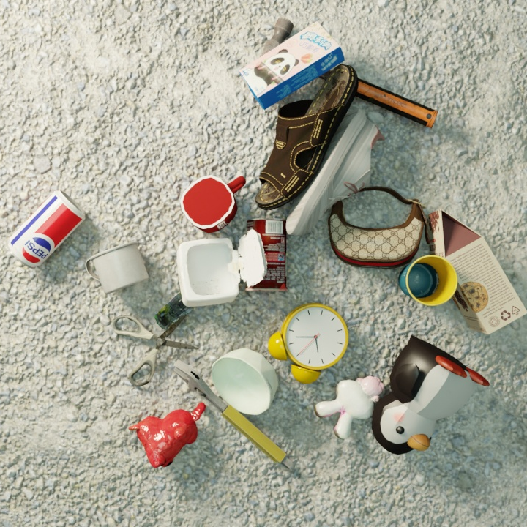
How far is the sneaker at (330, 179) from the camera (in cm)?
110.1
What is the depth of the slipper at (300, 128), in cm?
109.0
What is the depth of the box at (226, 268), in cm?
110.0
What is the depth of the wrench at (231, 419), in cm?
113.6
